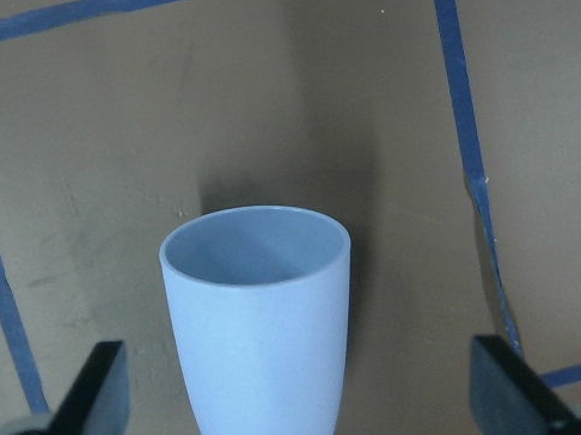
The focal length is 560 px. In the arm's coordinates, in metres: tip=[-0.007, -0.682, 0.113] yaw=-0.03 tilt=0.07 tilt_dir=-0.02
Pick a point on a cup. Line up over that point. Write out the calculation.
Cup: at (257, 274)
Spot straight below the gripper: (281, 301)
Error right in the picture: about -0.005 m
Error up in the picture: about -0.012 m, after correcting for the viewing angle (in raw pixels, the point is above the landing spot)
Picture right, in the arm's axes = (cos(yaw), sin(yaw)) = (cos(-0.03), sin(-0.03)) = (1.000, -0.030)
Picture up, in the arm's axes = (-sin(yaw), cos(yaw)) = (0.030, 1.000)
Move = error right * picture right + error up * picture up = -0.005 * (1.000, -0.030) + (-0.012) * (0.030, 1.000) = (-0.005, -0.012) m
Goal = tip + move = (-0.007, -0.682) + (-0.005, -0.012) = (-0.012, -0.694) m
Length of the move = sqrt((-0.005)^2 + (-0.012)^2) = 0.013 m
Lined up to begin with (within 0.02 m)? 0.013 < 0.02, so yes
